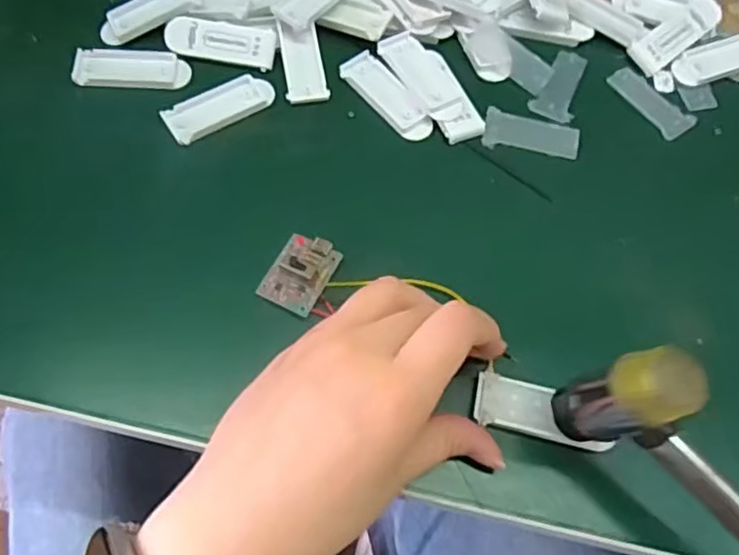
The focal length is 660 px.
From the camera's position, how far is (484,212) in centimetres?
32.8

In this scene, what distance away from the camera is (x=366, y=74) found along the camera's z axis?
1.129 ft

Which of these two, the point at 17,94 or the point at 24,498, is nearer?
the point at 17,94

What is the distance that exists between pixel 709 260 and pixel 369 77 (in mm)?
189

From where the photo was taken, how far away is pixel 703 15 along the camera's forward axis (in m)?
0.378

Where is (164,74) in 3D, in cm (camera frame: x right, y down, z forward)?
(-10.5, -10.5, 32.9)

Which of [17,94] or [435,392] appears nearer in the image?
[435,392]

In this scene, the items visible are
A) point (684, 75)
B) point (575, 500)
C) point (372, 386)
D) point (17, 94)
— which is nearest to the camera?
point (372, 386)

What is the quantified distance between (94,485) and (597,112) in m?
0.385

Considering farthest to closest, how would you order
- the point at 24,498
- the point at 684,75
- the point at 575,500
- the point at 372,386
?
1. the point at 24,498
2. the point at 684,75
3. the point at 575,500
4. the point at 372,386

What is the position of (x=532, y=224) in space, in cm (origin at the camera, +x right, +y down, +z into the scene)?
(7.9, -2.6, 32.8)

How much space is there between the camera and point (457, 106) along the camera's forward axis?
33.9 cm

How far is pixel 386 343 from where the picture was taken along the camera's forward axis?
23.8 cm

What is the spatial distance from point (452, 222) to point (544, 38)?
13.1 centimetres

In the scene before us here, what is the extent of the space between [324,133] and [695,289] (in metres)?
0.192

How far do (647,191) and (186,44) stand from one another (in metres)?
0.247

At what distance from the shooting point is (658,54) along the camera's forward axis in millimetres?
370

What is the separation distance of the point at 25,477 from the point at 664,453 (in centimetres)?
40.2

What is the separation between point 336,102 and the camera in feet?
1.108

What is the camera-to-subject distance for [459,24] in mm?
362

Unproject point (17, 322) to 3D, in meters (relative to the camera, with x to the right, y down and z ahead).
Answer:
(-0.150, 0.019, 0.273)

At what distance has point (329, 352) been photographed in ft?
0.792

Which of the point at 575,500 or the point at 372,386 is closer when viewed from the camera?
the point at 372,386
